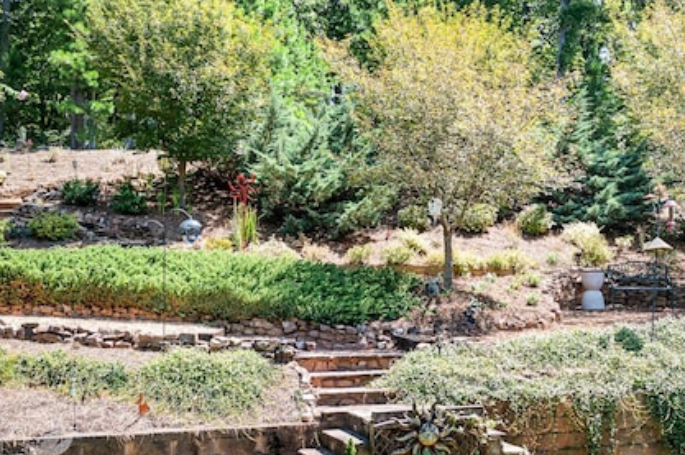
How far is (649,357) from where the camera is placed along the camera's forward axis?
331 inches

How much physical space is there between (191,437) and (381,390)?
211 centimetres

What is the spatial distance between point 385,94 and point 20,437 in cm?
767

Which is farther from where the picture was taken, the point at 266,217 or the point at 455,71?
the point at 266,217

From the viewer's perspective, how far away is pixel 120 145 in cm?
2570

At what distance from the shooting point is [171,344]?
29.4ft

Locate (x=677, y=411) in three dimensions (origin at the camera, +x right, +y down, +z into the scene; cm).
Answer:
(340, 187, 791)

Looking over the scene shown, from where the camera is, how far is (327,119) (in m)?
15.5

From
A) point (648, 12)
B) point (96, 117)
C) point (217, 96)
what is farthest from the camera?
point (96, 117)

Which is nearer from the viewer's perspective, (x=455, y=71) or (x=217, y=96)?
(x=455, y=71)

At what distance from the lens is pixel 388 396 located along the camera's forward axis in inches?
311

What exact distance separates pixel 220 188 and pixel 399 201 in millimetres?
3538

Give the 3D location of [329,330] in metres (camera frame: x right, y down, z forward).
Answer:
(-0.17, 1.31, 9.95)

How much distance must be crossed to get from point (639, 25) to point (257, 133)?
27.9 ft

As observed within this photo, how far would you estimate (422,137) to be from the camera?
11.7 meters

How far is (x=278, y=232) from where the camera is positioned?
1411cm

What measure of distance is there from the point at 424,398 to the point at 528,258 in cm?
595

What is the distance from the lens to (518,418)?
7.48m

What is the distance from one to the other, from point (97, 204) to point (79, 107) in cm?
858

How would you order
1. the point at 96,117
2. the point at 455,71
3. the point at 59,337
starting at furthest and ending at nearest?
1. the point at 96,117
2. the point at 455,71
3. the point at 59,337

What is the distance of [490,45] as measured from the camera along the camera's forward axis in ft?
43.3

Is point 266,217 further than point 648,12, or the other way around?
point 648,12

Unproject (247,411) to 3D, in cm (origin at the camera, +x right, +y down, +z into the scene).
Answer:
(-87, 168, 714)
